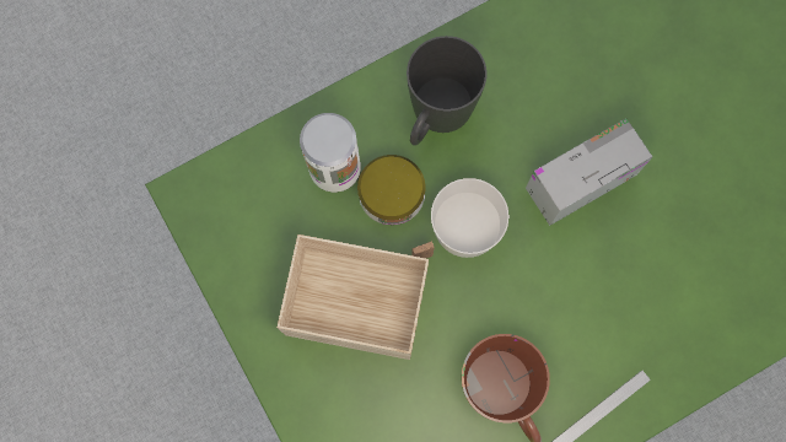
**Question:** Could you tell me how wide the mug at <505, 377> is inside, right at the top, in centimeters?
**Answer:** 9

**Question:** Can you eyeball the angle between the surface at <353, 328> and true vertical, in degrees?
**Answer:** 90

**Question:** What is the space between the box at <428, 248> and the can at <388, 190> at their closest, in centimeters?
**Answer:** 4

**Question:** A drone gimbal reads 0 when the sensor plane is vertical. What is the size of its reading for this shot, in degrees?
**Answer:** 77

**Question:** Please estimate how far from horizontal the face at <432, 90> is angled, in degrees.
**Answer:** 0

